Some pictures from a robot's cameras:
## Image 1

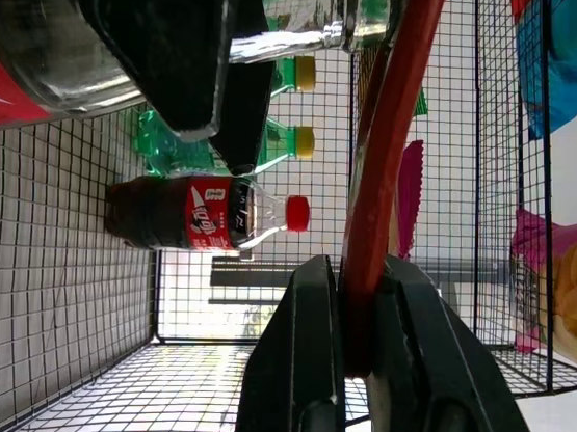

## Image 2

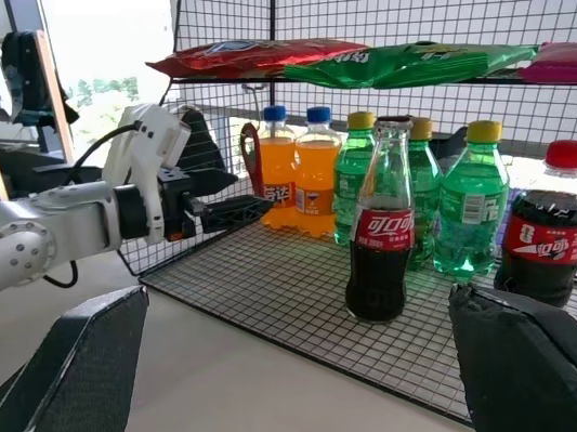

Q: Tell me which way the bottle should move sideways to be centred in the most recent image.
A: Left
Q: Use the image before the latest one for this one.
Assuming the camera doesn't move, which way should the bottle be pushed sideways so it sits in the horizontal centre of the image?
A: Right
